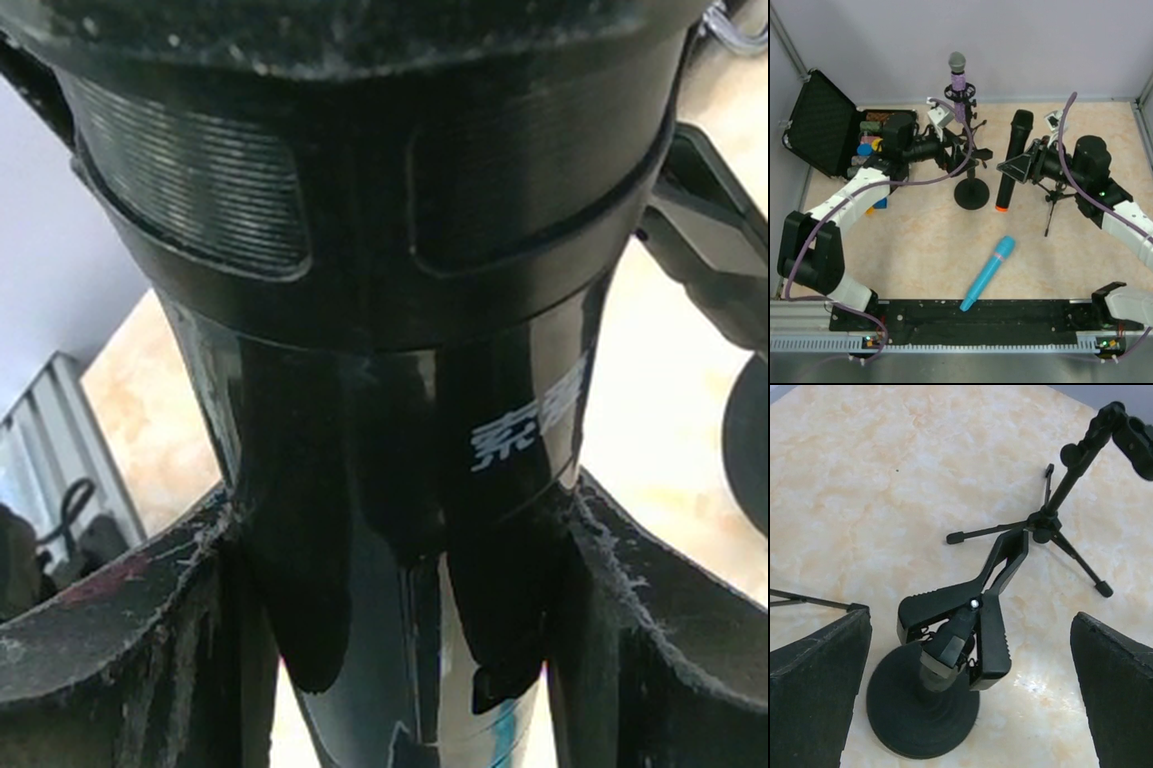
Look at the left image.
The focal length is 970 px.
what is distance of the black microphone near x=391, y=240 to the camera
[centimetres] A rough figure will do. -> 7cm
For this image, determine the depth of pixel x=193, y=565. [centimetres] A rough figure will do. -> 10cm
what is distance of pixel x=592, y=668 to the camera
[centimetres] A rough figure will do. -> 9cm
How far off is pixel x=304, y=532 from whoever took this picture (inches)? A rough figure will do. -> 4in
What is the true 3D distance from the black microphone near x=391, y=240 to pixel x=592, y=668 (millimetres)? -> 46mm
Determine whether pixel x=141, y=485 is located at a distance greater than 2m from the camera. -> no
